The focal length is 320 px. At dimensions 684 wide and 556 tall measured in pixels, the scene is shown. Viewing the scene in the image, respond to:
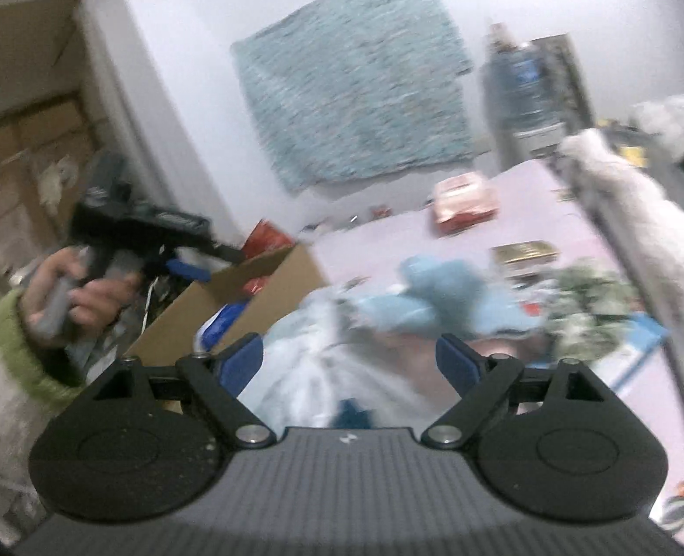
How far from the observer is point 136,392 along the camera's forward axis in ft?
0.225

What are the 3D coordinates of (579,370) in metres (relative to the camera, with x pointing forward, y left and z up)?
(0.076, -0.072, -0.028)

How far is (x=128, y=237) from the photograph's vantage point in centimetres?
24.7

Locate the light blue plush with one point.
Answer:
(436, 297)

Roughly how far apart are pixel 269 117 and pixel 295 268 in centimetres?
149.3

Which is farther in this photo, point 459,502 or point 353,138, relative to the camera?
point 353,138

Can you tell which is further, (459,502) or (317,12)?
(317,12)

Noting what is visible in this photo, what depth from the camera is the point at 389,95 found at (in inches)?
60.20

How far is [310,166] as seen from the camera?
175.8cm

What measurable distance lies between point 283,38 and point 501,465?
195.5 centimetres

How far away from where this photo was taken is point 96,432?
49mm

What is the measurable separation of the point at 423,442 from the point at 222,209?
6.606 ft

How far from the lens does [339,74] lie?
59.02 inches

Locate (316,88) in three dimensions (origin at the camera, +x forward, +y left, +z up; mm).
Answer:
(1544, 141, 1024)

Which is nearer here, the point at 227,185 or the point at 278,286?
the point at 278,286

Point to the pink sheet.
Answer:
[540,205]

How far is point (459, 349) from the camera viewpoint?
109 millimetres

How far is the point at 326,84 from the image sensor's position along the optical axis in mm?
1530

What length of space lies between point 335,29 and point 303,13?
0.698ft
